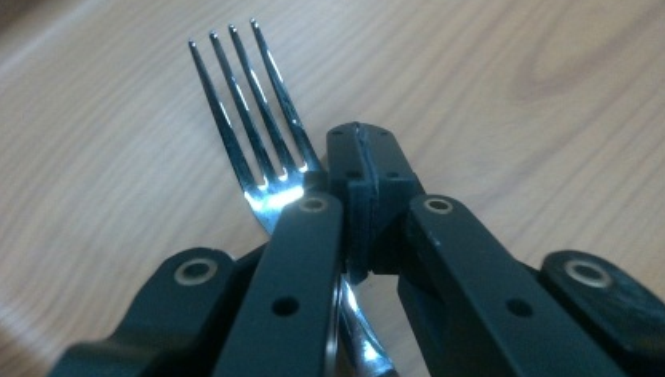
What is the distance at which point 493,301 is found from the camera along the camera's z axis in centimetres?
5.4

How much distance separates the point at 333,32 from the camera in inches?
4.30

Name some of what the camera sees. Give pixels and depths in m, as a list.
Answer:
- steel fork (243, 112): 0.102 m

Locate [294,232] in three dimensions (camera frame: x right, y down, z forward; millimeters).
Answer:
(-7, 9, 69)

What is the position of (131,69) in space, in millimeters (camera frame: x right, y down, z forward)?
(-57, -34, 97)

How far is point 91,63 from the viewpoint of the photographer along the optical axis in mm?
96

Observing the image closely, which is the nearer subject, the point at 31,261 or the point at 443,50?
the point at 31,261

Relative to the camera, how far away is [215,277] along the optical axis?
6.1 centimetres

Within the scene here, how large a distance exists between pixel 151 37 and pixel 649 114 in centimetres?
18.0

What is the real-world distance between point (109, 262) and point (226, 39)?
0.236ft

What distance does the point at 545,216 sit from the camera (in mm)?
123

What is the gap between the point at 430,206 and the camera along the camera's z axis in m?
0.080

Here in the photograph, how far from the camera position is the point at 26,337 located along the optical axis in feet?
0.294

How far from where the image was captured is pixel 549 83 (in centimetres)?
12.5

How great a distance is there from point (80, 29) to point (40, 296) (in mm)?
73

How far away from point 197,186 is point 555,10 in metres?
0.140

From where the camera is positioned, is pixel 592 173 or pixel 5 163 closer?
pixel 5 163
